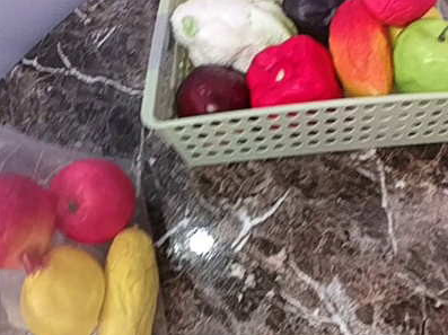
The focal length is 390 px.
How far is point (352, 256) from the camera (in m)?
0.30
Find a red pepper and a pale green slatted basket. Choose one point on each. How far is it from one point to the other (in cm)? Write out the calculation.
Red pepper: pixel (292, 72), depth ≈ 28.3 cm
Pale green slatted basket: pixel (395, 118), depth ≈ 28.1 cm
Gap across the image ≈ 8.9 cm
Depth gap = 28.3 - 28.1 = 0.2 cm
Straight-line distance = √(gap across the image² + depth gap²) = √(8.9² + 0.2²) = 8.9 cm
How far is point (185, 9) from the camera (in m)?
0.34
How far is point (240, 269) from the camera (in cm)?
31.7
